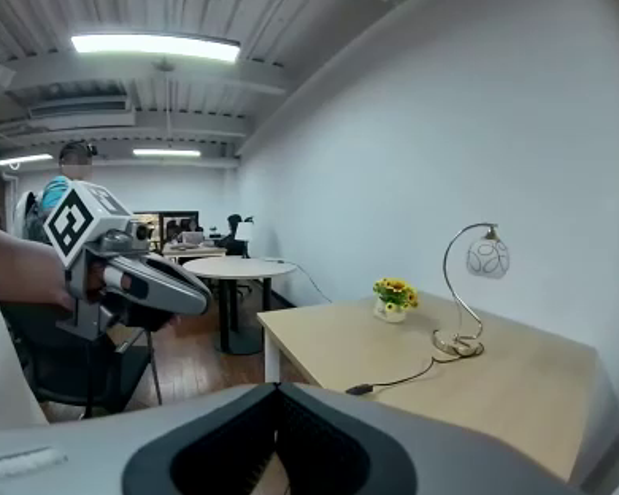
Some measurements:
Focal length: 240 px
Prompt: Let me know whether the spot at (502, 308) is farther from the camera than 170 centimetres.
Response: No.

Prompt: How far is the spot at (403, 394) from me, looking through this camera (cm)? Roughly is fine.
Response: Approximately 48 centimetres.

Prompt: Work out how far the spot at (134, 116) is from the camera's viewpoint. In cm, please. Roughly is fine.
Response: Around 266 centimetres.

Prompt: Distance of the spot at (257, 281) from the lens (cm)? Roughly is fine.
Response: About 392 centimetres from the camera.

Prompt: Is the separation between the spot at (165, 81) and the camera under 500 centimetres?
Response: Yes.

